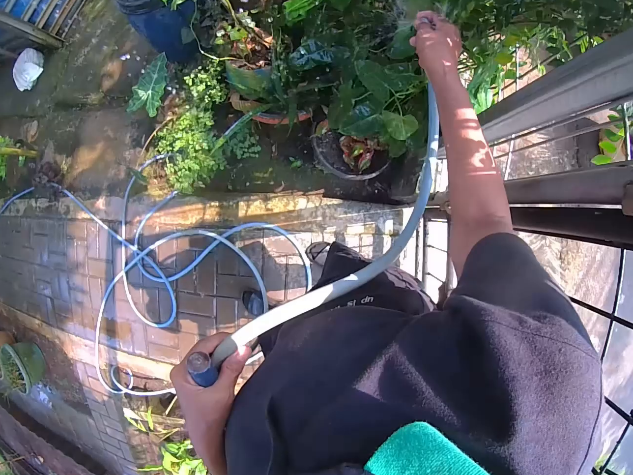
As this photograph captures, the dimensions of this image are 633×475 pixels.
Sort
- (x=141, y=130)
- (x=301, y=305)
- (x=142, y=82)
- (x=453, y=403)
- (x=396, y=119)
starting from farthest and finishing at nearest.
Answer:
(x=141, y=130)
(x=142, y=82)
(x=396, y=119)
(x=301, y=305)
(x=453, y=403)

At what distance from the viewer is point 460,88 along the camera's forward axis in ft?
1.06

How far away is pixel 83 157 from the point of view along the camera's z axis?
4.079ft

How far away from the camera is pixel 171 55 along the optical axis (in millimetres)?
954

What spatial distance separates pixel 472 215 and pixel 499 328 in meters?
0.20

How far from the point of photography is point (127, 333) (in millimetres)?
1321

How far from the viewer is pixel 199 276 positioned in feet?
4.22

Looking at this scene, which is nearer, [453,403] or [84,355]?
[453,403]

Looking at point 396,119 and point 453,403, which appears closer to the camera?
point 453,403

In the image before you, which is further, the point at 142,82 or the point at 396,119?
the point at 142,82

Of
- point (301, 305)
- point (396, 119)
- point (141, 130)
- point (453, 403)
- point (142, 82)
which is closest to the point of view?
point (453, 403)

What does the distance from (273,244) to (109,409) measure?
1.60 m

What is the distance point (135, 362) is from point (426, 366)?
5.733 feet

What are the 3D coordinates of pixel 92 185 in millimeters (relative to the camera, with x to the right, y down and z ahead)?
(-1201, -297, 1279)

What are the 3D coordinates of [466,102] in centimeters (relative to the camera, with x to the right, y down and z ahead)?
(19.3, -17.7, 32.8)

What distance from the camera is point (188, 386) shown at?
260mm

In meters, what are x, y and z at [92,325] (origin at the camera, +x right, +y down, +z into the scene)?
(-1.285, 0.486, 1.320)

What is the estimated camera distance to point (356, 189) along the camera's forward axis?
1331 millimetres

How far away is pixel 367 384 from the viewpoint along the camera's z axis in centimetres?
19.1

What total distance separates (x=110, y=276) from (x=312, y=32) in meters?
1.44

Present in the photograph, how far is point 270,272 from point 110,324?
3.216ft

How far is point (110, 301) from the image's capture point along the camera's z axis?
1300 mm

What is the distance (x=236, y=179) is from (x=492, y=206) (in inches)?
47.73
